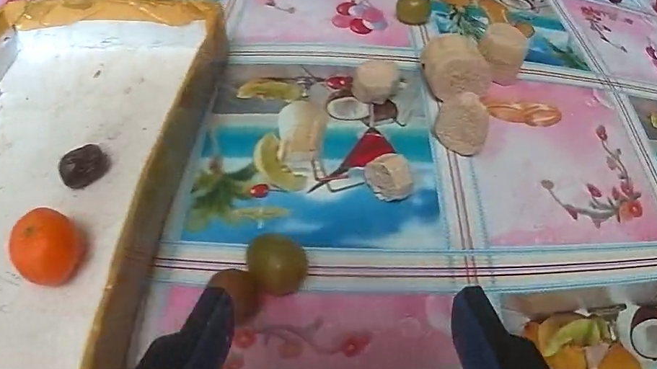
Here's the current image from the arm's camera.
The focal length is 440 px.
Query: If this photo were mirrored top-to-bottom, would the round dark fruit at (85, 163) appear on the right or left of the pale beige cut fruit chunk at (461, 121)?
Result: Left
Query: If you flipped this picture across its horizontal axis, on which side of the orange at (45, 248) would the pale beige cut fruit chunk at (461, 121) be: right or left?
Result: Right
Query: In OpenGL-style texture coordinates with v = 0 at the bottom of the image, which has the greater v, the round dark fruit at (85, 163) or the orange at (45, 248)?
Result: The round dark fruit
